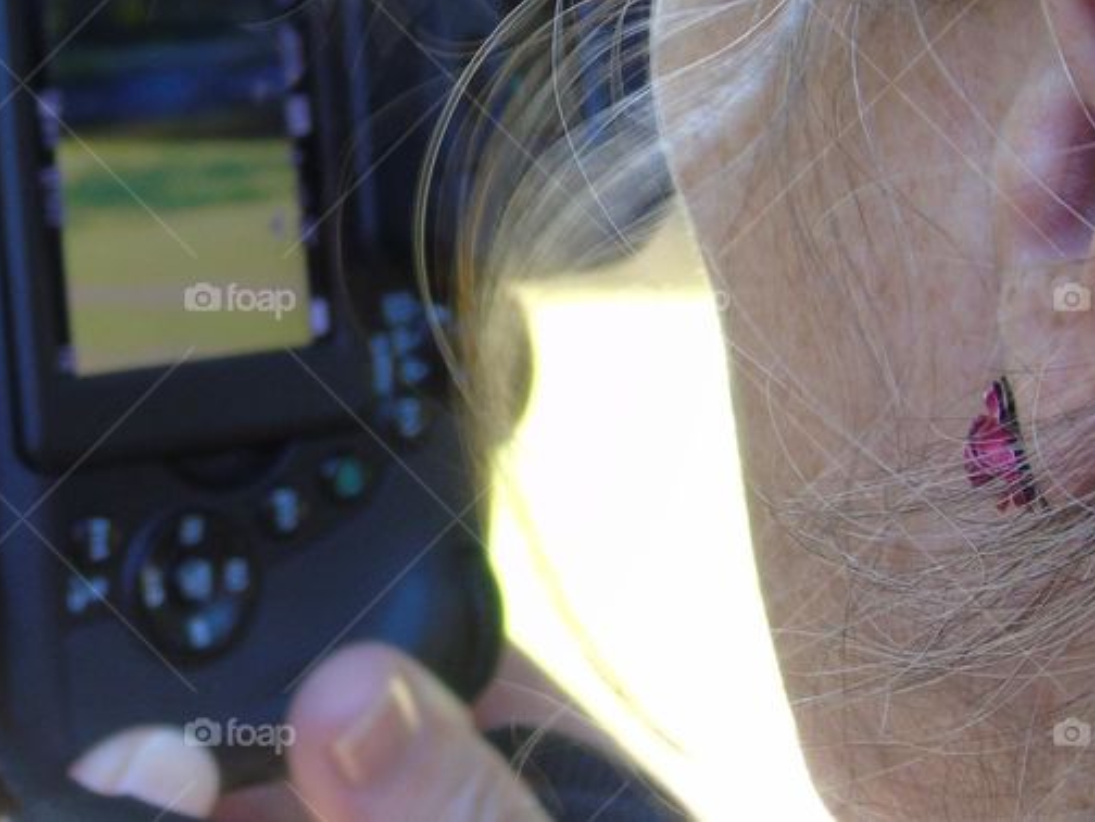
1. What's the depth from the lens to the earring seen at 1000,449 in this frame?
Approx. 13.1 inches
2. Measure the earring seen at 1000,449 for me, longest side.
Approx. 0.5 inches
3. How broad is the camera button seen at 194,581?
Approx. 0.8 inches
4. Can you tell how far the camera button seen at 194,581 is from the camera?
Approx. 17.2 inches
